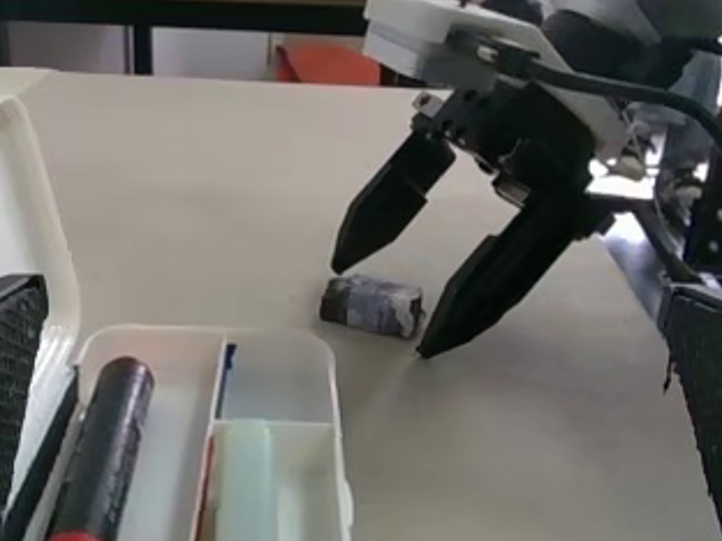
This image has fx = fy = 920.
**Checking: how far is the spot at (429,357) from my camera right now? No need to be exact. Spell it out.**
thirty-six centimetres

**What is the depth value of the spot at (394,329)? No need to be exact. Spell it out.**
thirty-seven centimetres

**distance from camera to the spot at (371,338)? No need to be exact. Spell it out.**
thirty-seven centimetres

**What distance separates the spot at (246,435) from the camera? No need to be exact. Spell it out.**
twenty-seven centimetres

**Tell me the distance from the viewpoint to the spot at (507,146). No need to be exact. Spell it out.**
thirty-three centimetres

